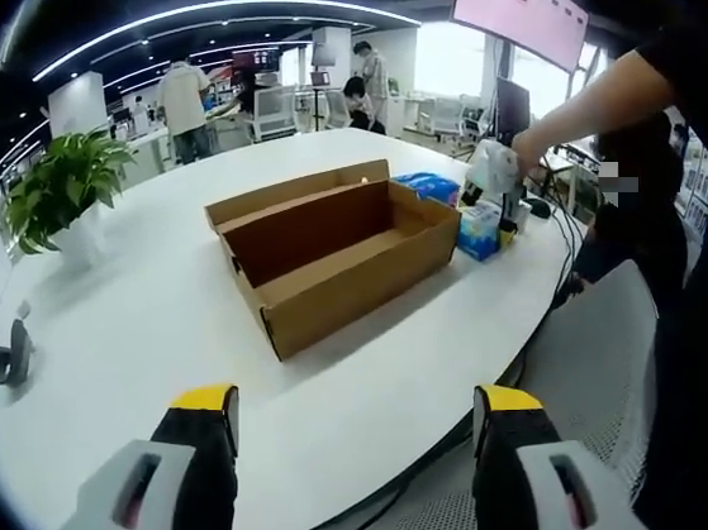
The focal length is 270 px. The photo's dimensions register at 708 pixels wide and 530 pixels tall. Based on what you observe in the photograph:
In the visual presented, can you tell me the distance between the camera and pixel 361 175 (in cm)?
50.7

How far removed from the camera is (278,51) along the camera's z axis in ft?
8.194

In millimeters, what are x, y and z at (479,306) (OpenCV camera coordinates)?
(174, 57, 339)

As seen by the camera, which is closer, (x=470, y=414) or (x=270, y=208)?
(x=470, y=414)

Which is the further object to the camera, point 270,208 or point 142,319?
point 270,208

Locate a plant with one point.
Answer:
(57, 192)

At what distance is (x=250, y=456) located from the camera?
188mm

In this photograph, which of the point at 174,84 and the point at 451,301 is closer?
the point at 451,301

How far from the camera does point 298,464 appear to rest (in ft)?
0.613

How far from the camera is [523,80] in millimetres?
2834

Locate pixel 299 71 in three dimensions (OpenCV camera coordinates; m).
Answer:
(-1.278, -4.637, 5.063)

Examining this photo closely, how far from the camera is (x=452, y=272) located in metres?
0.392

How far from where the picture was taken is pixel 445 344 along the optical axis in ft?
0.961

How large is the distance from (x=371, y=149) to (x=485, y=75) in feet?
13.981

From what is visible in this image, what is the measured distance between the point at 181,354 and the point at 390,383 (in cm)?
25.2

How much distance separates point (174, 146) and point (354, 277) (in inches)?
115.31

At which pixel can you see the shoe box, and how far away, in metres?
(336, 249), 0.427 metres

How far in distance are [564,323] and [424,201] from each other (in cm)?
27.7

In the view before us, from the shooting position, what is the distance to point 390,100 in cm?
377.7
